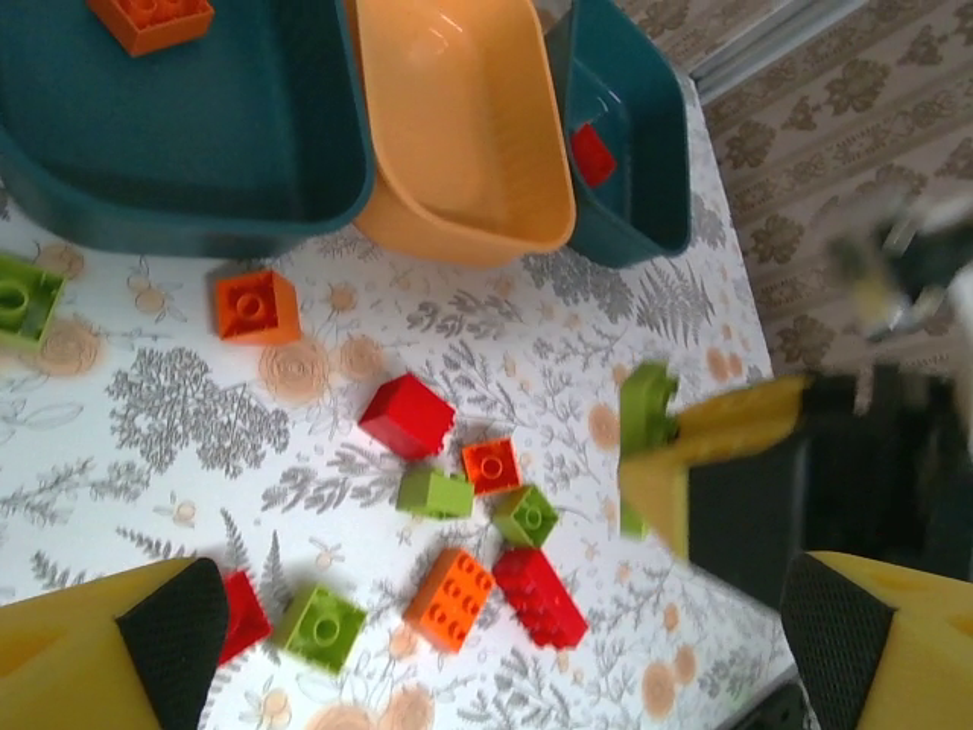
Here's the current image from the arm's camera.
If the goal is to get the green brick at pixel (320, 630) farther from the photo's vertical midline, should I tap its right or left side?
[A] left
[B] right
B
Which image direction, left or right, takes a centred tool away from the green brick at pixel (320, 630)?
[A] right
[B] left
A
